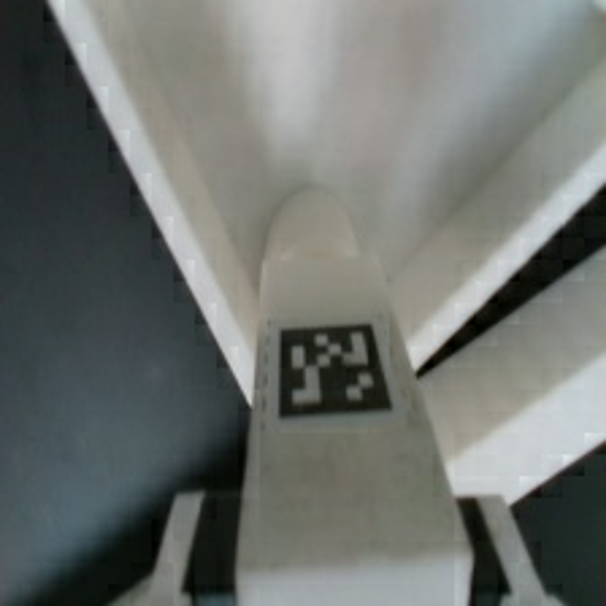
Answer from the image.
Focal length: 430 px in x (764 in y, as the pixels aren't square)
Query: depth of point (x=458, y=163)
Report lengths in centimetres. Digits only.
Result: 15
Query: Is the camera closer to point (x=555, y=542) than to point (x=174, y=60)?
Result: No
Query: How far apart, point to point, are point (x=142, y=66) and the white tabletop at pixel (x=325, y=96) (centimetres)? Digits only.
Result: 6
Query: Not the pixel distance, the real one: how far is point (x=436, y=28) from point (x=555, y=542) (centimetres)? Digits only.
Result: 15
Query: Depth of the white tabletop at pixel (x=325, y=96) from the viewer (centimetres)? Digits only.
Result: 14
Query: Farther one, point (x=423, y=266) or point (x=142, y=66)?
Result: point (x=423, y=266)
